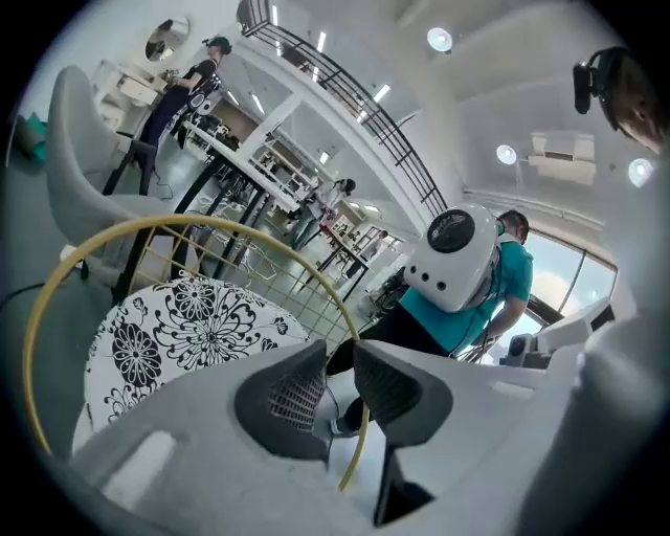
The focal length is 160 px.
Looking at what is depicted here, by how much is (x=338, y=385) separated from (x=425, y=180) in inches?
186.62

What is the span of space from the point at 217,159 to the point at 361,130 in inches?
126.31

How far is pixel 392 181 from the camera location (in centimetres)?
324.6

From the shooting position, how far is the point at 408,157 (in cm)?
330.5

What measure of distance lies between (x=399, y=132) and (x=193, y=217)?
4.453 m

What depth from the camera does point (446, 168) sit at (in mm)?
3668

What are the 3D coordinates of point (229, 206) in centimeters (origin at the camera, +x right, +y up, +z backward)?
(-149.1, 82.7, -189.7)

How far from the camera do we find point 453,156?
3.494m

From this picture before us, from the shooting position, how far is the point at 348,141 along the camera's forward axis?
2727mm

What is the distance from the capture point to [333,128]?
2610 millimetres

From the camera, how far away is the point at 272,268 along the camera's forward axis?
1678 millimetres

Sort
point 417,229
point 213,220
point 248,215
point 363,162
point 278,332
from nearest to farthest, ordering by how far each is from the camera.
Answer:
point 213,220 < point 278,332 < point 248,215 < point 363,162 < point 417,229

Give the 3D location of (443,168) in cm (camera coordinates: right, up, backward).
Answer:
(312.2, 285.4, -365.8)

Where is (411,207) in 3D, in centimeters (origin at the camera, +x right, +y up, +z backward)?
(189.9, 145.5, -361.9)

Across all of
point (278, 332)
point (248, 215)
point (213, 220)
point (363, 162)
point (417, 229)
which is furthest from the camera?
point (417, 229)

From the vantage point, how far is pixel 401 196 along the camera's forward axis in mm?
3440

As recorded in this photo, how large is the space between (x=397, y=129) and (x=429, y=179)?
1564 millimetres

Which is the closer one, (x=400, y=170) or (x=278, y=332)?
(x=278, y=332)

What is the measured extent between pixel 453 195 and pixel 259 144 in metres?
5.426

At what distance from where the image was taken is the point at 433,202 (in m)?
3.957

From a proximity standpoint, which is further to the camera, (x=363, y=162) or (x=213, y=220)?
(x=363, y=162)

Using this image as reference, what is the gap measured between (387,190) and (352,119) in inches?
67.18

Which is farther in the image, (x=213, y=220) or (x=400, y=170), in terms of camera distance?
(x=400, y=170)
